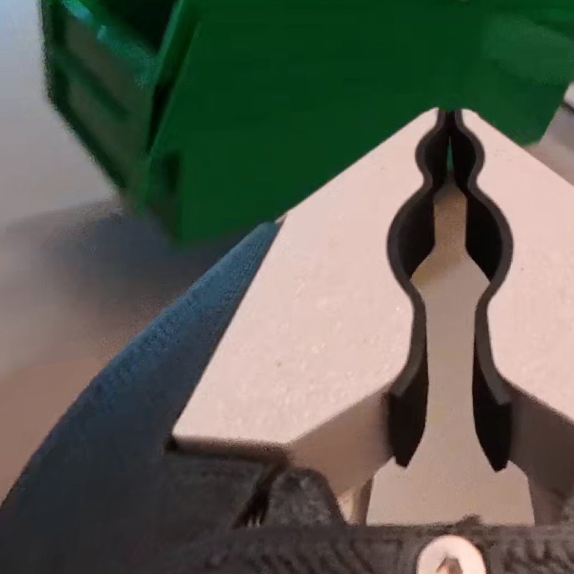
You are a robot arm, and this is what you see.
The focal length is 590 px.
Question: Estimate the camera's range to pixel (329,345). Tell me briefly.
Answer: The depth is 7.9 centimeters.

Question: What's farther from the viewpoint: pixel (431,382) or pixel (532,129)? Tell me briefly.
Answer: Pixel (532,129), I'd say.

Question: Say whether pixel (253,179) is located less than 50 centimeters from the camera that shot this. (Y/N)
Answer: Y

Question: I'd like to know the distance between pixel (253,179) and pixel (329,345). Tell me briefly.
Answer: Roughly 17.8 centimeters.

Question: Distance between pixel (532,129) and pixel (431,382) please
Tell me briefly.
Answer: Just about 18.6 centimeters.

